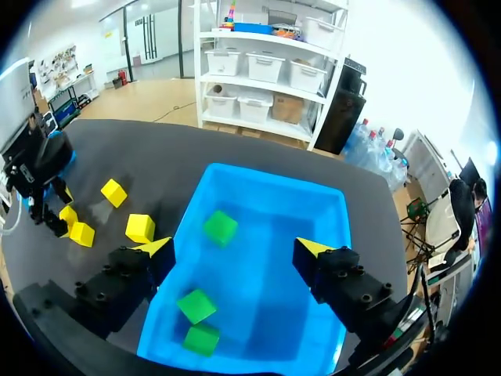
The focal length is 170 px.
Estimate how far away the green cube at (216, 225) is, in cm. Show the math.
Actual size ≈ 3.5 cm
Opposite edges: (208, 219), (232, 237)
Size in pixels = √((232 − 208)² + (237 − 219)²) = 30 px
Distance = focal length × actual size ÷ size in pixels = 170 × 3.5 ÷ 30 = 19.8 cm
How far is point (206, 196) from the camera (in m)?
0.179
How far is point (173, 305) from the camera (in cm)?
12.6
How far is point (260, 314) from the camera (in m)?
0.144
